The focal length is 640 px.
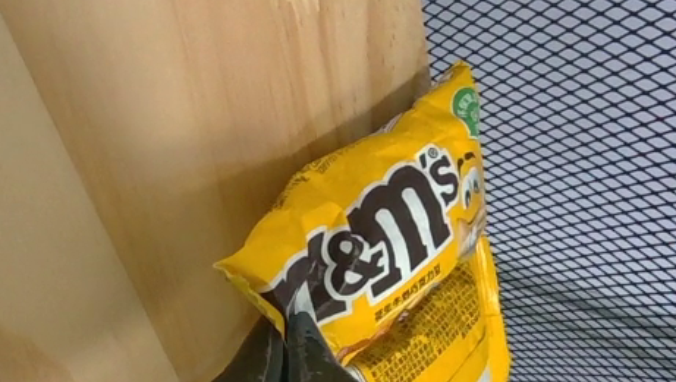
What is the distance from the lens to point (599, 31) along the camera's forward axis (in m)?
0.33

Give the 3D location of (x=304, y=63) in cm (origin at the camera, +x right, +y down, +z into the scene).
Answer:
(-0.9, -3.2, 16.5)

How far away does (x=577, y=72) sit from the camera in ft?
1.17

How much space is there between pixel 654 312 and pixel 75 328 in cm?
44.1

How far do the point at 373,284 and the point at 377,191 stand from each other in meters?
0.02

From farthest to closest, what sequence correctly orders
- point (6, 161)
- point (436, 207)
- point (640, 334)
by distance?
point (640, 334) → point (436, 207) → point (6, 161)

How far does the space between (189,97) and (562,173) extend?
332mm

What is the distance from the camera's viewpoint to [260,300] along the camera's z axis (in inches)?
5.18

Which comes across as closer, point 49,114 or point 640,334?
point 49,114

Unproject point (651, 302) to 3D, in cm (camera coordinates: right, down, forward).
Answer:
(22.1, 8.0, 46.1)

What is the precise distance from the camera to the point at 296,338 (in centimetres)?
11.4

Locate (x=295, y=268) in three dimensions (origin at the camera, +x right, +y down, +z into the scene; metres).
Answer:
(-0.010, 0.017, 0.139)

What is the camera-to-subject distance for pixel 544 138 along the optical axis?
0.41 metres

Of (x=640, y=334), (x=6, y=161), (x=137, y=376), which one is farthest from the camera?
(x=640, y=334)

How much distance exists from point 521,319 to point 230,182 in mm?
423

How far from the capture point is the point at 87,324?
13.4 centimetres

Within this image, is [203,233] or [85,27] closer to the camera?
[85,27]

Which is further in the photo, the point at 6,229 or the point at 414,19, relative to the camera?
the point at 414,19

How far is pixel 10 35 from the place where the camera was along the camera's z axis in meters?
0.11

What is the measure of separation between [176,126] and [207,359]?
0.202 ft

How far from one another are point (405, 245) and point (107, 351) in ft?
0.25

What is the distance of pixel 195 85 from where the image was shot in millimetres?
142

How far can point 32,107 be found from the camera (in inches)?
4.63
